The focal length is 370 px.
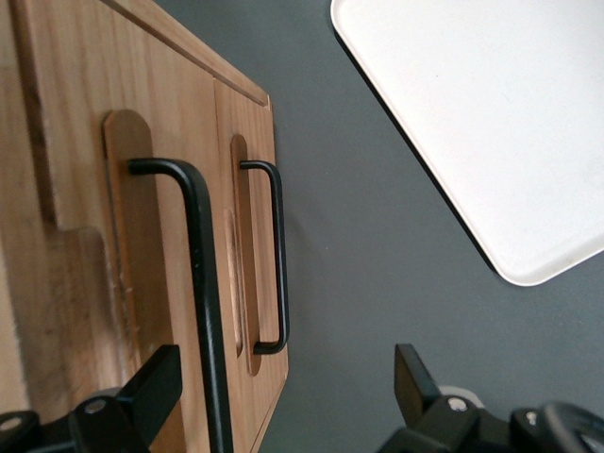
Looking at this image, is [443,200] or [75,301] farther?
[443,200]

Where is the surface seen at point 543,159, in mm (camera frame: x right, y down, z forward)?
(251, -72, 382)

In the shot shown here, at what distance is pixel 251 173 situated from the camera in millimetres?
328

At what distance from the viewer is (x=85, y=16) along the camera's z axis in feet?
0.455

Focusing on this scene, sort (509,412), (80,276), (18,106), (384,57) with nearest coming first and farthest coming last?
(18,106)
(80,276)
(384,57)
(509,412)

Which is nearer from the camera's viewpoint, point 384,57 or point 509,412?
point 384,57

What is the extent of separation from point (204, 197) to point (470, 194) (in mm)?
331

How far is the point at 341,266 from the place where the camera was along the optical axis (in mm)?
440

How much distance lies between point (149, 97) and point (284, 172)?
10.31 inches

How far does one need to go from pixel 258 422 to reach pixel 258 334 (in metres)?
0.083

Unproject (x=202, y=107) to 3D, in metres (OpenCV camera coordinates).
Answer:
(-0.068, -0.078, 0.237)

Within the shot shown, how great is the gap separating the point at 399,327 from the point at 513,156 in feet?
0.762

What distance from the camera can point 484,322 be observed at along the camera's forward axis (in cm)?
42.0

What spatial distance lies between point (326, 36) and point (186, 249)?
0.311 m

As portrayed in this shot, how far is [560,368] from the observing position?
1.355 ft

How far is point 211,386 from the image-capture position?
161mm

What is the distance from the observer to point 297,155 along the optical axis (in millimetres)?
428

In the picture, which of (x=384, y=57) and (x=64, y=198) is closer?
(x=64, y=198)

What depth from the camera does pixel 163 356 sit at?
0.128 metres

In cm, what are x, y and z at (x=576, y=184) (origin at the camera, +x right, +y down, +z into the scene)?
(28.5, -4.5, 38.0)

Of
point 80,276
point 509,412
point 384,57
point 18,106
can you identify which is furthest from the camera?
point 509,412

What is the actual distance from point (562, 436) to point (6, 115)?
172 mm

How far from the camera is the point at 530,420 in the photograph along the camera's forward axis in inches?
3.46
